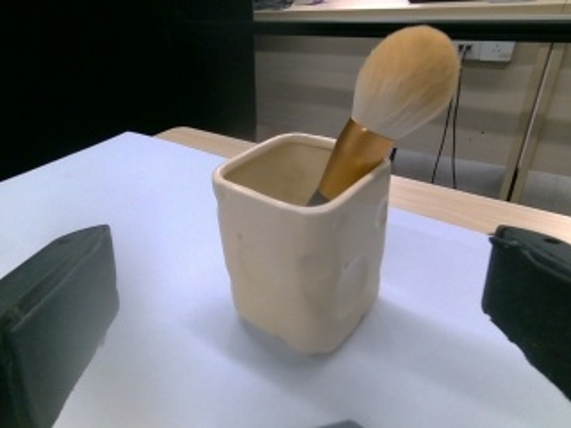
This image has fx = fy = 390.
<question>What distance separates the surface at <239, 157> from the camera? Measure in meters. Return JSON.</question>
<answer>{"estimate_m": 0.230}</answer>
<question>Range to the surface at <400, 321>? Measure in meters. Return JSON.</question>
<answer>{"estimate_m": 0.259}</answer>
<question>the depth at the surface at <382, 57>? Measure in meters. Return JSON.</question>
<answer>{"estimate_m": 0.182}</answer>
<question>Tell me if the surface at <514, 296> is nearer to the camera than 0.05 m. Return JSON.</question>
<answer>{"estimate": false}</answer>
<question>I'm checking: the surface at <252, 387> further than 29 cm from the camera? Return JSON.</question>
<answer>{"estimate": false}</answer>
